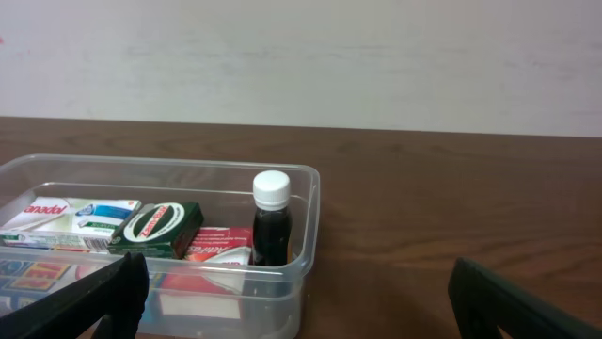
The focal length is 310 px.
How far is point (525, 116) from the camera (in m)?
0.551
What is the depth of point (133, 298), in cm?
8.7
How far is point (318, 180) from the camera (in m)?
0.276
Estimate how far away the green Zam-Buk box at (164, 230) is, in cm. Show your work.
Physical size: about 7.0 cm
Edge pixels: (118, 230), (197, 230)
Size in pixels = 197 - 118 = 79 px
Distance = focal length * physical size / size in pixels = 310 * 7.0 / 79 = 27.5 cm
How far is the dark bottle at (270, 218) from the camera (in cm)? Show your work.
Physical size: about 2.8 cm
Edge pixels: (255, 218), (290, 218)
Size in pixels = 290 - 255 = 35 px
Distance = focal length * physical size / size in pixels = 310 * 2.8 / 35 = 24.8 cm
